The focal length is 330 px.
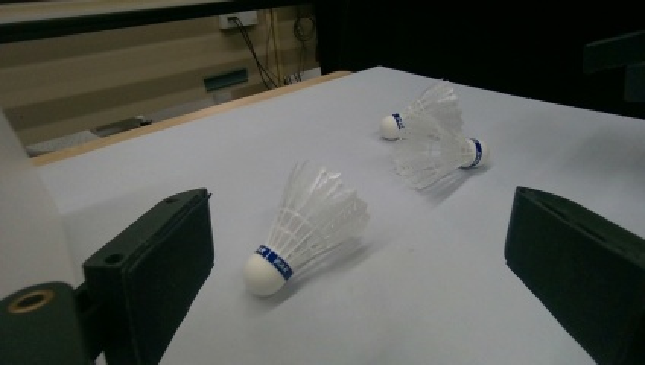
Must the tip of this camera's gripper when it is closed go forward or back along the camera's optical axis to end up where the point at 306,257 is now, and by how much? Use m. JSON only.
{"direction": "forward", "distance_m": 0.083}

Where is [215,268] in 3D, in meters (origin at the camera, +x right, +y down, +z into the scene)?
(-0.071, 0.057, 0.218)

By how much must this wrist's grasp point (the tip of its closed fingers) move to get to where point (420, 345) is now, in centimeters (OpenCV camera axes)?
(3.9, 7.5, 5.1)

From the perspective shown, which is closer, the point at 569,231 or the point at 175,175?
the point at 569,231

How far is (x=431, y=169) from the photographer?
0.292m

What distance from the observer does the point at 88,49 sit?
1149mm

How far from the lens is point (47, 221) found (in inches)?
8.33

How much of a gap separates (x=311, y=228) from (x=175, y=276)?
0.126 metres

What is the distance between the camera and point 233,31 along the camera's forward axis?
4.772 feet

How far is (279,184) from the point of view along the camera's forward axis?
0.983 ft

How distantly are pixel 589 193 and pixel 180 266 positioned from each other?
1.001 ft

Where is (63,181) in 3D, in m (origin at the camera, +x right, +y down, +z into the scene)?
(-0.260, -0.001, 0.327)

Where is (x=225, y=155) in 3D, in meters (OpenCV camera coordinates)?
(-0.104, -0.029, 0.354)

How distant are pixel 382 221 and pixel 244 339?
12.6cm

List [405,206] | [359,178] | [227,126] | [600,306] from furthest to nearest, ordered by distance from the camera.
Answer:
[227,126] → [359,178] → [405,206] → [600,306]

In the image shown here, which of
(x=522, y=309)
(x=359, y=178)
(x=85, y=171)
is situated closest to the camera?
(x=522, y=309)

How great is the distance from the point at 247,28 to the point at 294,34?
0.259m

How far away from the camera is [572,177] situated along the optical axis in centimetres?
27.9

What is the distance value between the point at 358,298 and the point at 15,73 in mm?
1392

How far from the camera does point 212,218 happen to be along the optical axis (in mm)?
264

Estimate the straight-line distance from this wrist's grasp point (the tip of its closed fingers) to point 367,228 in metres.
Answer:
0.134

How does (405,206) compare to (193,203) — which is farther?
(405,206)

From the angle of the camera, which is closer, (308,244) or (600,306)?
(600,306)

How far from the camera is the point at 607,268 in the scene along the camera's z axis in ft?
0.209

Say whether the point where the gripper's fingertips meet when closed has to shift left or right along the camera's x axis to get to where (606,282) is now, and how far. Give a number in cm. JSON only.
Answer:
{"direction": "right", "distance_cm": 4.6}

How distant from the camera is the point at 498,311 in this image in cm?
17.9

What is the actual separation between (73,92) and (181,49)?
1.388ft
